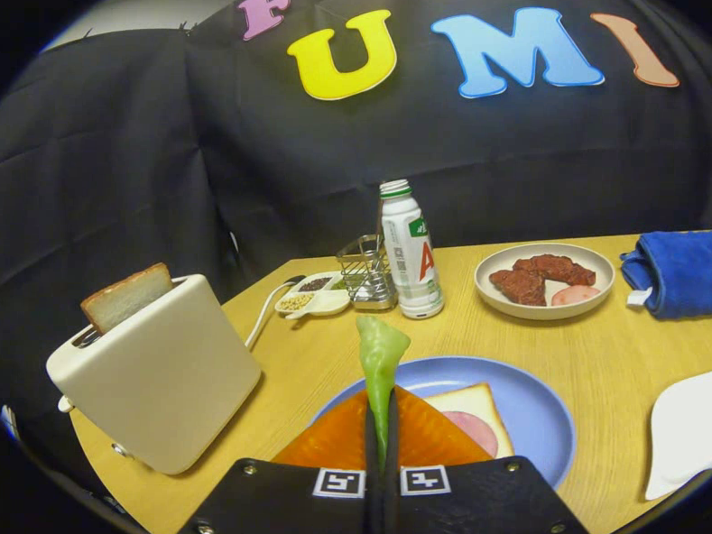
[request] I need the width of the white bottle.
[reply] 5.9cm
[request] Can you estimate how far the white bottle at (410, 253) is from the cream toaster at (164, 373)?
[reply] 31.9cm
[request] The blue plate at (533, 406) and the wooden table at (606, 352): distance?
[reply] 13.0cm
